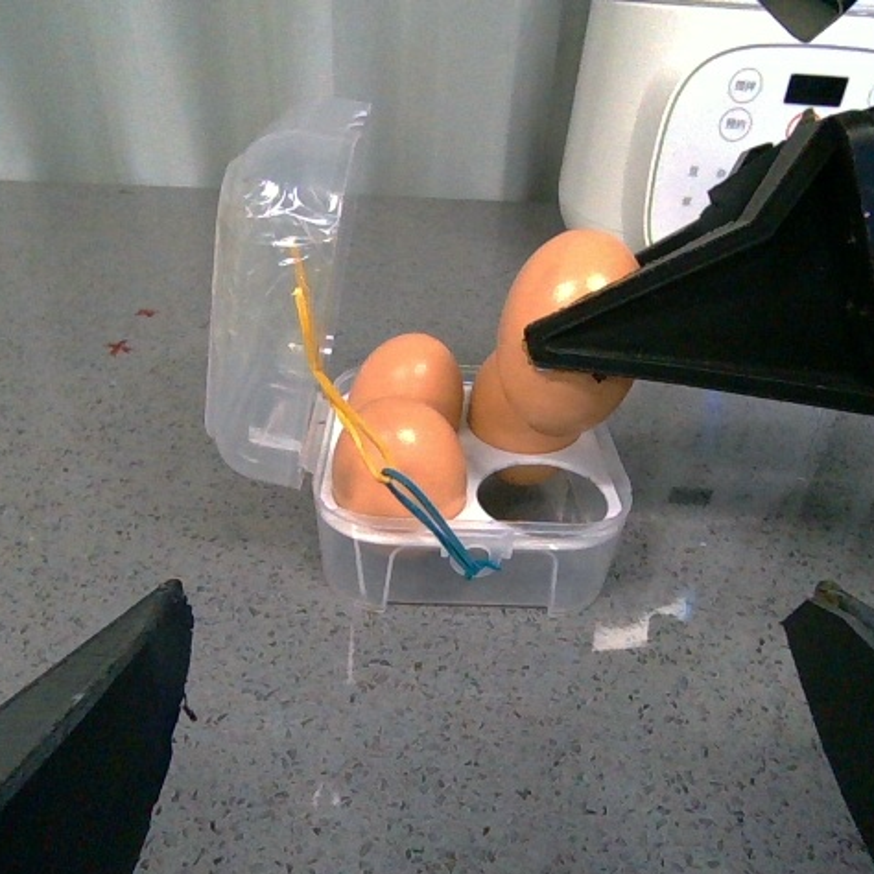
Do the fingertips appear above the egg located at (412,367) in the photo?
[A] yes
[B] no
[B]
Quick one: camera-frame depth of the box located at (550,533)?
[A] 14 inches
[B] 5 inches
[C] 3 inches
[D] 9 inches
[D]
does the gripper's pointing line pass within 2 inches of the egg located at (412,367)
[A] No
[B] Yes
[B]
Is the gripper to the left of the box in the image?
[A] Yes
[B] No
[A]
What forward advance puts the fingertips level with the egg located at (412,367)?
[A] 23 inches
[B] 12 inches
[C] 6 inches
[C]
